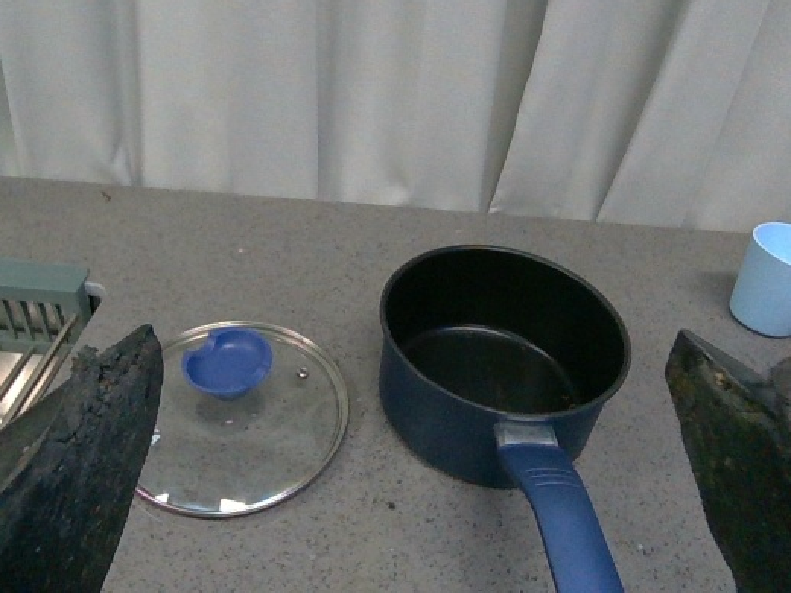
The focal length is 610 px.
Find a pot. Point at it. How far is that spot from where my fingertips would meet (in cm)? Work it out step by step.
Where the fingertips would meet: at (415, 347), depth ≈ 10.2 cm
Pot: at (508, 353), depth ≈ 50.0 cm
Ahead = object depth − fingertip depth = 50.0 − 10.2 = 39.8 cm
Right of the fingertips ≈ 11.7 cm
Down from the fingertips ≈ 7.7 cm
Total distance = √(ahead² + right² + down²) = √(39.8² + 11.7² + 7.7²) = 42.2 cm
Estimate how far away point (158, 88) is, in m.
0.641
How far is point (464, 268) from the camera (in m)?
0.489
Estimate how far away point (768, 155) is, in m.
0.651
